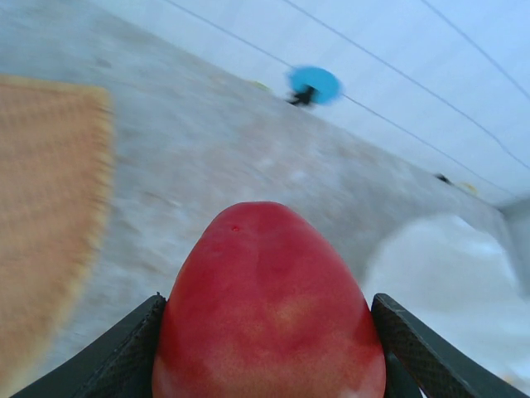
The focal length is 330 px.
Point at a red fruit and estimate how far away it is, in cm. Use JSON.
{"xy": [267, 318], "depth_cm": 7.3}
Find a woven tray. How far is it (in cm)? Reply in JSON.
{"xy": [55, 137], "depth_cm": 25.1}
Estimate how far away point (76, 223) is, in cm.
22.9
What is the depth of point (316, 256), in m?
0.09
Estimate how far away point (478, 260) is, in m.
0.30
